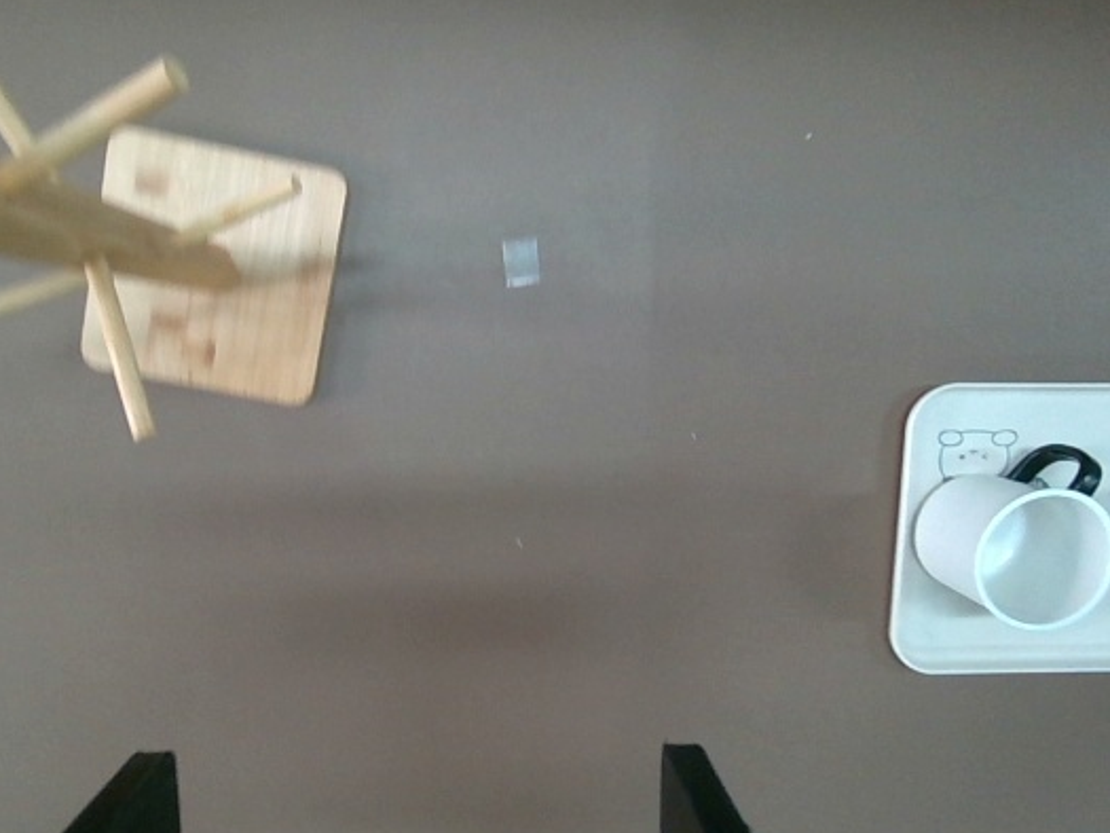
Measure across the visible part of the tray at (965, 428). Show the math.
Real size ≈ 21.8 cm
Edges: (1018, 385), (1018, 671)
Size in the image = 671 − 385 = 286 px
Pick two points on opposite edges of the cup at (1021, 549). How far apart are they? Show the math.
Real size ≈ 11.2 cm
Edges: (996, 476), (1050, 629)
Size in the image = √((1050 − 996)² + (629 − 476)²) = 162 px
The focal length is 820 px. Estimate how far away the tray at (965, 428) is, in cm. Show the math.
Distance from the camera = focal length × real size / size in the image = 820 × 21.8 / 286 = 62.5 cm
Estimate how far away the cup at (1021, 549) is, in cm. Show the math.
Distance from the camera = focal length × real size / size in the image = 820 × 11.2 / 162 = 56.7 cm
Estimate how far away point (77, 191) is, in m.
0.32
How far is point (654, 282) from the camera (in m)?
0.57
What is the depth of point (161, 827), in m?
0.14
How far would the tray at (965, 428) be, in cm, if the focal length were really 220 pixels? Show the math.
Distance from the camera = focal length × real size / size in the image = 220 × 21.8 / 286 = 16.8 cm
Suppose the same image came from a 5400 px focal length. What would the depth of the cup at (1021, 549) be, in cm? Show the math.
Distance from the camera = focal length × real size / size in the image = 5400 × 11.2 / 162 = 373.3 cm
